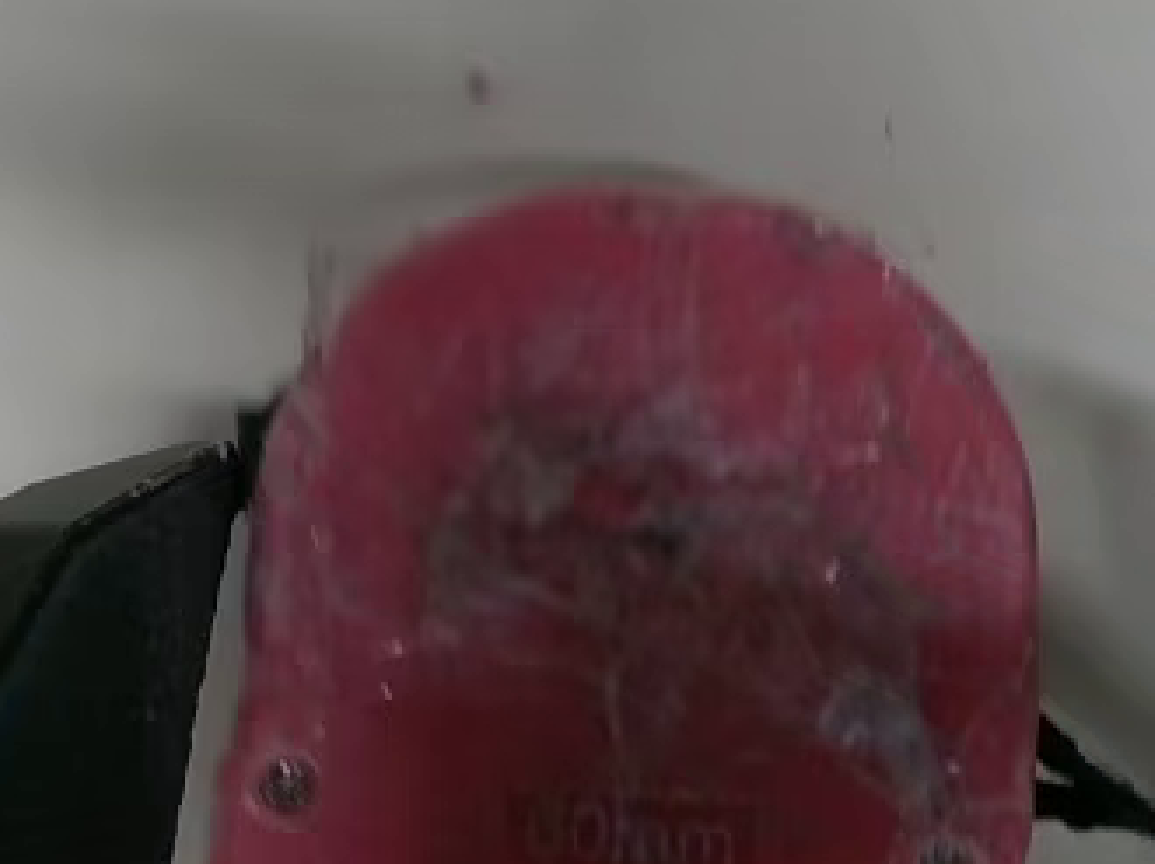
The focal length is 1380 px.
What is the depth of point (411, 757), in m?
0.09
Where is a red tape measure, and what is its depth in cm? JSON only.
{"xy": [631, 613], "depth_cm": 8.9}
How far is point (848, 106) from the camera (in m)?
0.12
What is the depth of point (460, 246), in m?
0.09
